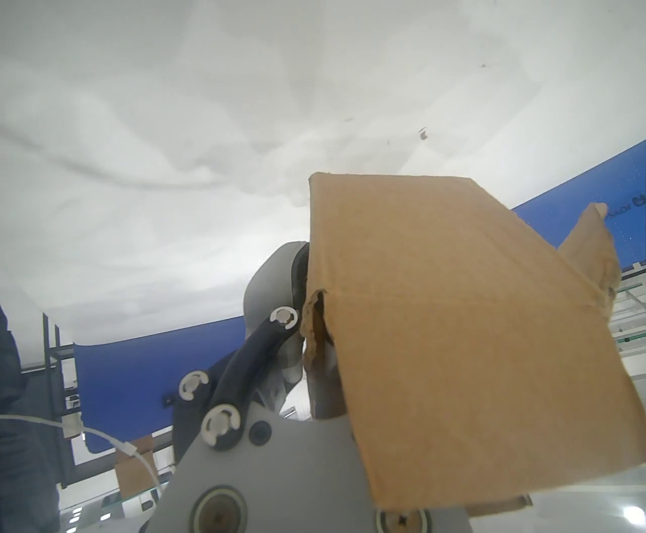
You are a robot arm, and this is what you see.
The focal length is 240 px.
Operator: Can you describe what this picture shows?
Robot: A grey and black robot gripper is next to a brown cardboard box, with a white surface, blue panels and part of a room behind them.
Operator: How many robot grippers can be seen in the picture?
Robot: One gripper
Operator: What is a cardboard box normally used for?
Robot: Packing, storing or shipping things
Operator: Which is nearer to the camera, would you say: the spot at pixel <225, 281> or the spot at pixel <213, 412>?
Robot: the spot at pixel <213, 412>
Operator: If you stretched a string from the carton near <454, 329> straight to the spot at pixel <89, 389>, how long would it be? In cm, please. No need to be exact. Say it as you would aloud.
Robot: fifty-nine centimetres
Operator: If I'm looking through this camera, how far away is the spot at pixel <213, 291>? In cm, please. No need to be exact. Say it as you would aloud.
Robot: thirty-two centimetres
